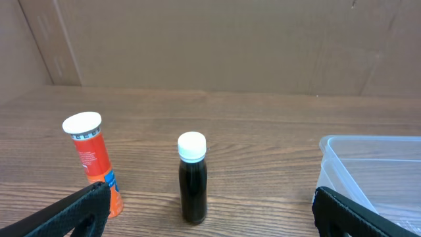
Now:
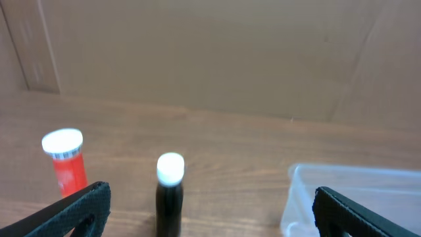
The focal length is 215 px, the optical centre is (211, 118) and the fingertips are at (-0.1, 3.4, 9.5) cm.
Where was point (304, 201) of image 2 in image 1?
[339, 174]
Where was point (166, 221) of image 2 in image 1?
[191, 200]
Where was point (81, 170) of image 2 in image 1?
[103, 151]
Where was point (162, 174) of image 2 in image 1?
[183, 151]
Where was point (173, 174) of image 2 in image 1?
[195, 151]
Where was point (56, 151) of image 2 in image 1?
[76, 132]
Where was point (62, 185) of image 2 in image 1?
[86, 166]
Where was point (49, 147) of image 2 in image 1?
[69, 128]
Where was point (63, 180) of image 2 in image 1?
[86, 160]
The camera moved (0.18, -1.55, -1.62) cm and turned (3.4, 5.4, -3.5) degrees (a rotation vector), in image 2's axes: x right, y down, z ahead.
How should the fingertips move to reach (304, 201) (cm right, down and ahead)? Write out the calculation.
Same point in image 1: (339, 174)
Lens distortion: small
Corrected for the turn = (339, 174) rotated by (-3.4, -5.4, 3.5) degrees = (311, 192)
Disparity in y = 192 - 201 = -9 px, too small to triangulate
Depth by eye: about 23.5 cm
Right of the camera: about 10.3 cm
Down from the camera: about 9.2 cm
From the fingertips = (right, down, depth) - fingertips = (10.3, 9.2, 23.5) - (-0.1, 3.4, 9.5) = (10.4, 5.8, 14.0) cm
Would the fingertips close on that exact spot? no
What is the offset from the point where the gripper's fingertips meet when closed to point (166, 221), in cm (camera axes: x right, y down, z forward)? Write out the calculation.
Same point in image 1: (191, 200)
Lens distortion: small
Corrected for the turn = (191, 200) rotated by (-3.4, -5.4, 3.5) degrees = (164, 214)
Disparity in y = 214 - 221 = -7 px, too small to triangulate
Depth by eye: about 24.1 cm
Right of the camera: about -5.2 cm
Down from the camera: about 11.6 cm
From the fingertips = (right, down, depth) - fingertips = (-5.2, 11.6, 24.1) - (-0.1, 3.4, 9.5) = (-5.1, 8.2, 14.6) cm
Would the fingertips close on that exact spot? no
